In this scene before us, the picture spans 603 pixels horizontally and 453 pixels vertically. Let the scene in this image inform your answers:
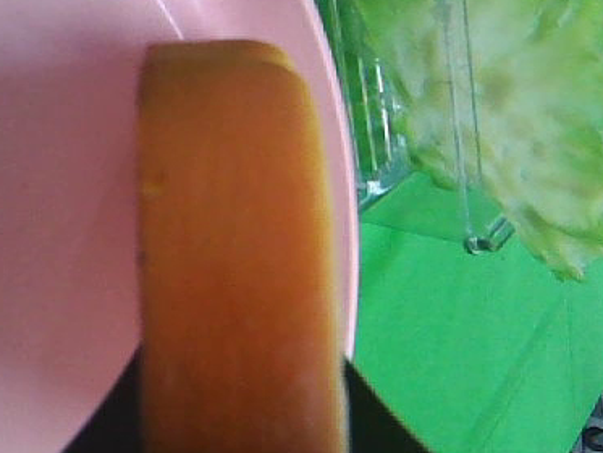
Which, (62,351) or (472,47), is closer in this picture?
(62,351)

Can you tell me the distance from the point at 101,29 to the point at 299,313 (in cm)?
11.5

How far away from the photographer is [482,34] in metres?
0.218

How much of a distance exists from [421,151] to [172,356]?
194 millimetres

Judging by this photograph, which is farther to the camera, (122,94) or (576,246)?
(576,246)

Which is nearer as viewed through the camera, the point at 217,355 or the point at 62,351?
the point at 217,355

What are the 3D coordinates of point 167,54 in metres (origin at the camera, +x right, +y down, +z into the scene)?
(-0.014, -0.018, 0.083)

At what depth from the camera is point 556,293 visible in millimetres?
477

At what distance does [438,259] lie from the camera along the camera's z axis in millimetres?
340

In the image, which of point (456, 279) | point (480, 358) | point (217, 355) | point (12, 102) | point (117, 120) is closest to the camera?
point (217, 355)

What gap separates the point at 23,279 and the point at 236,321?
10.3 cm

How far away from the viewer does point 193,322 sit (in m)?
0.070

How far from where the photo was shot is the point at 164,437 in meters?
0.070

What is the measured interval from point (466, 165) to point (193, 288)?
180 mm

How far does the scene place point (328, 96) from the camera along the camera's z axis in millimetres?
203

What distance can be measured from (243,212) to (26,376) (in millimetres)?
108

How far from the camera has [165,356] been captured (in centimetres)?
7.0

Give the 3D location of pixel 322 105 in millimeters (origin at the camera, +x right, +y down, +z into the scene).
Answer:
(5, -31, 205)

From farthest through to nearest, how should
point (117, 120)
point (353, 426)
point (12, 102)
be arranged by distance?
point (117, 120), point (12, 102), point (353, 426)

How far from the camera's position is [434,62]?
0.235 metres

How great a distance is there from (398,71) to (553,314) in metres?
0.271

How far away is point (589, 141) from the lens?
20.3 centimetres

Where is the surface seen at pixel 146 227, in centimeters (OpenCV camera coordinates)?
(-1.4, 0.0, 7.1)
